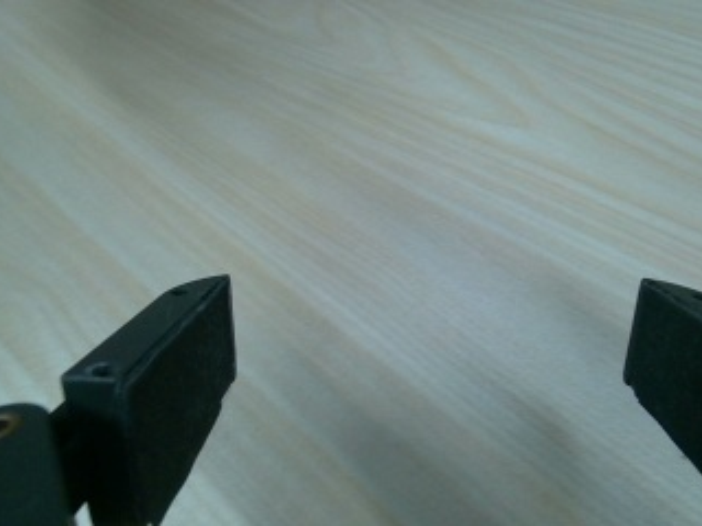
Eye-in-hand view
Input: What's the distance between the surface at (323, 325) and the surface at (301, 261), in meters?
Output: About 0.024 m.
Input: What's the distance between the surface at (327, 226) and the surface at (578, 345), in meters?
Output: About 0.086 m.
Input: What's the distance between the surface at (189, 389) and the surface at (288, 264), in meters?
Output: About 0.081 m.
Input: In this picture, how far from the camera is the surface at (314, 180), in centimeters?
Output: About 17.1 cm.
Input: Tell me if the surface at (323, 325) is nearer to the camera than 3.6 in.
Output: No.
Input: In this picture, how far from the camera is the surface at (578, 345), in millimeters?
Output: About 129 mm.
